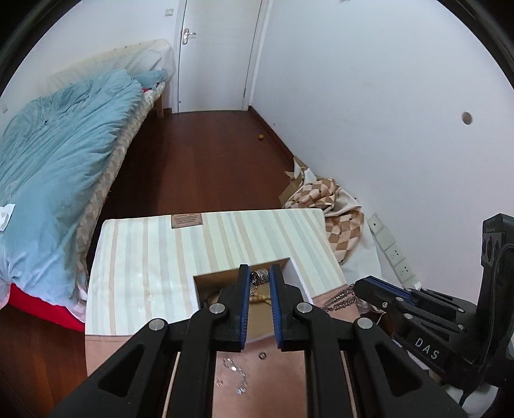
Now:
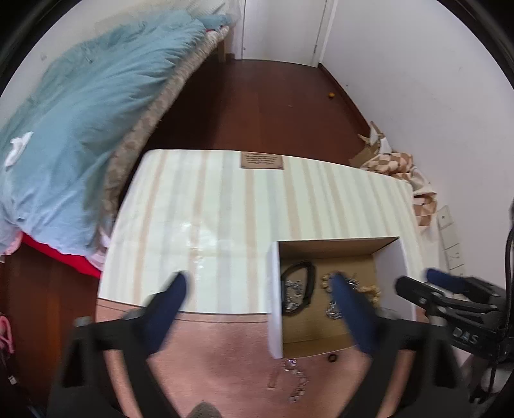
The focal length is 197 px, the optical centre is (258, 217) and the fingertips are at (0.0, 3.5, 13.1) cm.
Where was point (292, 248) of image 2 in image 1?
[206, 280]
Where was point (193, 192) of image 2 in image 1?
[141, 250]
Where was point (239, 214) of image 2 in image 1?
[173, 262]
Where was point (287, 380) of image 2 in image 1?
[230, 376]
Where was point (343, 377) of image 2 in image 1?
[277, 369]
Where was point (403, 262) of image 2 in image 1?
[297, 276]
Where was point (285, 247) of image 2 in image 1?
[200, 279]
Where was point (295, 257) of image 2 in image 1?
[213, 285]
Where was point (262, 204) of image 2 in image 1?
[188, 252]
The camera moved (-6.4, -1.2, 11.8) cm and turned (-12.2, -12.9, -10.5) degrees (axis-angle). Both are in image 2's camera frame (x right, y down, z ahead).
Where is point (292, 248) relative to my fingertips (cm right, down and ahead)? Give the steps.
In image 1: (206, 280)
Lens distortion: too large to triangulate
Depth ≈ 21.9 cm
Right of the camera = (x - centre x) × depth / focal length = (292 - 258) × 21.9 / 197 = 3.8 cm
Down from the camera = (y - centre y) × depth / focal length = (248 - 217) × 21.9 / 197 = 3.4 cm
From the fingertips = (right, down, depth) - fingertips = (3.8, 3.4, 21.9) - (0.0, 3.5, 13.1) = (3.8, -0.1, 8.8) cm
If I closed now, would that point be between the fingertips? no
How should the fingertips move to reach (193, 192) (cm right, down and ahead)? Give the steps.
In image 1: (141, 250)
Lens distortion: too large to triangulate
Depth ≈ 29.9 cm
Right of the camera ≈ -10.3 cm
Down from the camera ≈ -4.0 cm
From the fingertips = (right, down, depth) - fingertips = (-10.3, -4.0, 29.9) - (0.0, 3.5, 13.1) = (-10.3, -7.5, 16.8) cm
If I closed now, would that point be between the fingertips? no
